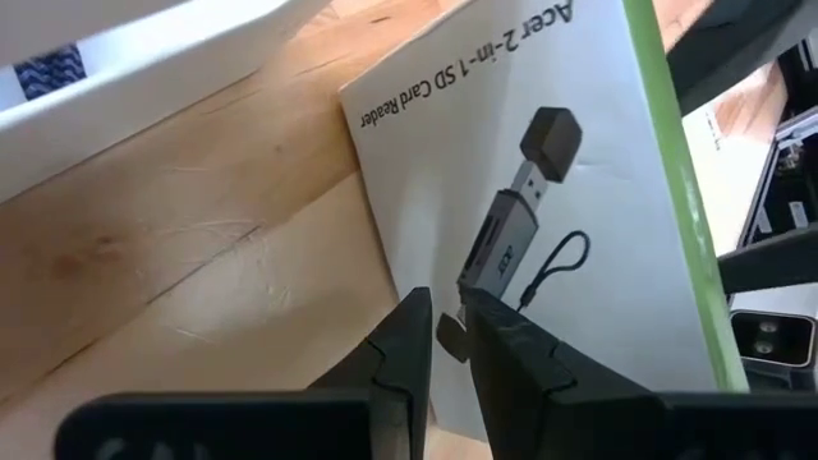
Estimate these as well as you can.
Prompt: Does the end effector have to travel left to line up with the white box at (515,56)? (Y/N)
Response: N.

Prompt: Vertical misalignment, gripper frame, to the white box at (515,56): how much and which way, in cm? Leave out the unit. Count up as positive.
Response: 6.1

